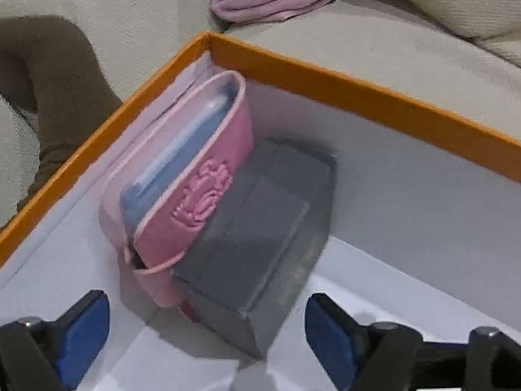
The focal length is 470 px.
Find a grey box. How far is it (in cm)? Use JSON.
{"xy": [258, 229], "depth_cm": 16.1}
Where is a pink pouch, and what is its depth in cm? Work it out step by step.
Location: (183, 176)
Endpoints: (132, 265), (222, 70)
Span in pixels = √((222 - 132)² + (265 - 70)²) = 215 px
Actual span ≈ 7.8 cm
Depth = focal length × actual span / span in pixels = 470 × 7.8 / 215 = 17.1 cm
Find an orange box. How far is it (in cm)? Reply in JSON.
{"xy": [454, 132], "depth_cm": 12.8}
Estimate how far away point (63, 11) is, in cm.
30.5
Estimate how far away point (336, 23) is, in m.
0.329
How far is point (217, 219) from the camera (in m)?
0.168
